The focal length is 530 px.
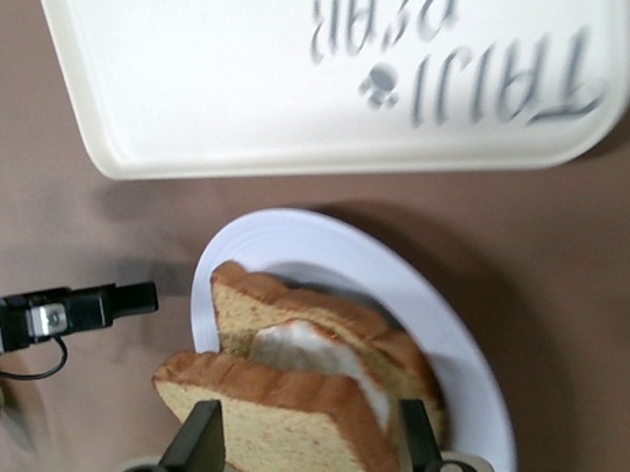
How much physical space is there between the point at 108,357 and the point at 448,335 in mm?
442

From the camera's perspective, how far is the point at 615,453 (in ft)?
0.753

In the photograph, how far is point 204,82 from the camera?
1.045ft

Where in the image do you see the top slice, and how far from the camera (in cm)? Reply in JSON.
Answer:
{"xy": [289, 412], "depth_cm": 24.5}

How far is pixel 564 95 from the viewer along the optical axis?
0.191 metres

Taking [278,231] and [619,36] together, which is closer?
[619,36]

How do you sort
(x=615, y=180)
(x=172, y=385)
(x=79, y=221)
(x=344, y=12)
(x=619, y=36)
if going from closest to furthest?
(x=619, y=36) → (x=615, y=180) → (x=344, y=12) → (x=172, y=385) → (x=79, y=221)

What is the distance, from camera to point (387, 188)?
0.262 m

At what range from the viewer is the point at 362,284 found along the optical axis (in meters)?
0.253

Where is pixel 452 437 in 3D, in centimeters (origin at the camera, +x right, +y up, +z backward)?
(6.6, -9.6, -24.9)

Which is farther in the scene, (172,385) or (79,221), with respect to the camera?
(79,221)

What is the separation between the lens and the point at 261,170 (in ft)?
0.976

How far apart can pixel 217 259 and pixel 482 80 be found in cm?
18.2

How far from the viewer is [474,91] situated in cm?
21.3

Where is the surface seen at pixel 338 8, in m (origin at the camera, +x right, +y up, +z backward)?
(0.011, 0.106, -0.243)

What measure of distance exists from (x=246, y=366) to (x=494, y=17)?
0.667 feet

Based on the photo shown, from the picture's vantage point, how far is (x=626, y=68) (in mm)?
174

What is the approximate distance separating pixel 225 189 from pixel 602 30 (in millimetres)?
234
